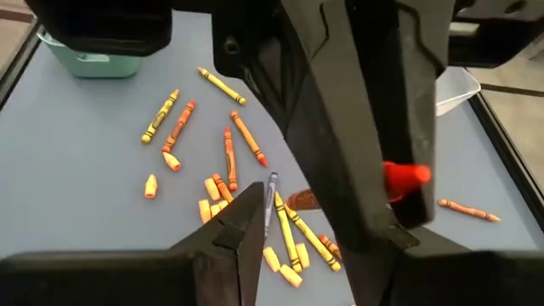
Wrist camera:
### If the photo is cropped starting at the lower edge, would the yellow crayon seen at (x=327, y=256) be removed before the orange crayon seen at (x=185, y=114)?
yes

### If a scanner read the photo column by column starting from the left, which would it reach first: the yellow crayon seen at (x=327, y=256) or the orange crayon seen at (x=185, y=114)?
the orange crayon

### From which side of the photo should a sideways-moving cover start so that the yellow crayon seen at (x=327, y=256) stays visible longer than the orange crayon seen at (x=185, y=114), left or right?
left

